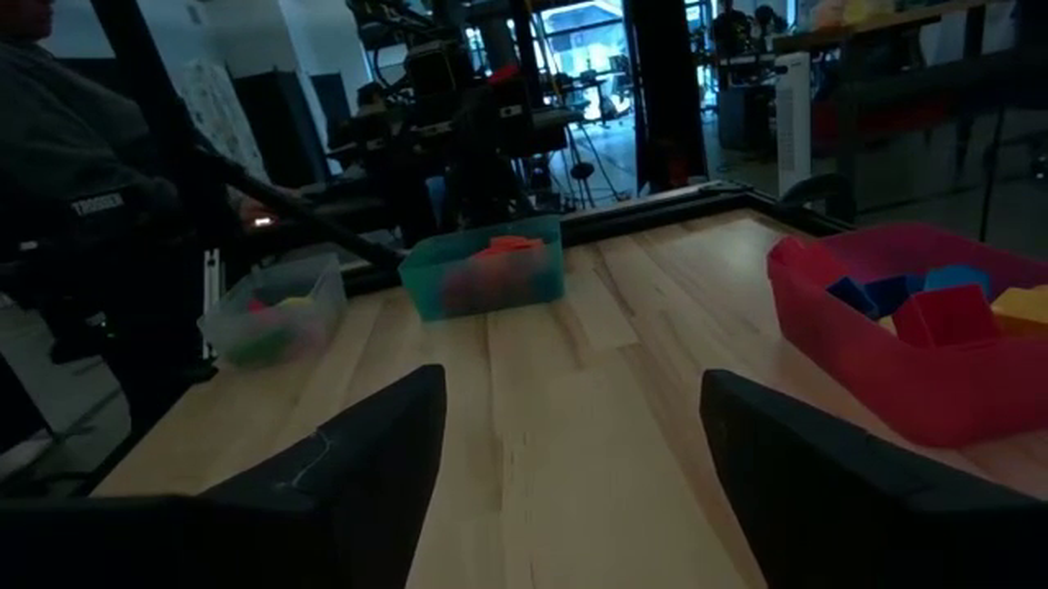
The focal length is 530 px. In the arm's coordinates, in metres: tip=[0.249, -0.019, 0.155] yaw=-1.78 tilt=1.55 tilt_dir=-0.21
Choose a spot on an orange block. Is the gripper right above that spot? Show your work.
Orange block: at (1020, 305)
Going straight down, the gripper lands: below the image
Offset right in the image ~ 0.243 m
Offset up in the image ~ 0.174 m
Image right, in the arm's axes = (cos(yaw), sin(yaw)) = (cos(-1.78), sin(-1.78)) = (-0.208, -0.978)
Image up, in the arm's axes = (-sin(yaw), cos(yaw)) = (0.978, -0.208)
Move = offset right * image right + offset up * image up = 0.243 * (-0.208, -0.978) + 0.174 * (0.978, -0.208) = (0.120, -0.274) m
New position = tip + move = (0.249, -0.019) + (0.120, -0.274) = (0.369, -0.293) m
Length of the move = sqrt(0.120**2 + (-0.274)**2) = 0.299 m
Lined up (within 0.02 m)? 0.299 >= 0.02, so no
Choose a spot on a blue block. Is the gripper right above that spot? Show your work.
Blue block: at (845, 288)
Going straight down, the gripper lands: below the image
Offset right in the image ~ 0.189 m
Offset up in the image ~ 0.250 m
Image right, in the arm's axes = (cos(yaw), sin(yaw)) = (cos(-1.78), sin(-1.78)) = (-0.208, -0.978)
Image up, in the arm's axes = (-sin(yaw), cos(yaw)) = (0.978, -0.208)
Move = offset right * image right + offset up * image up = 0.189 * (-0.208, -0.978) + 0.250 * (0.978, -0.208) = (0.205, -0.237) m
New position = tip + move = (0.249, -0.019) + (0.205, -0.237) = (0.454, -0.256) m
Length of the move = sqrt(0.205**2 + (-0.237)**2) = 0.313 m
Lined up (within 0.02 m)? 0.313 >= 0.02, so no
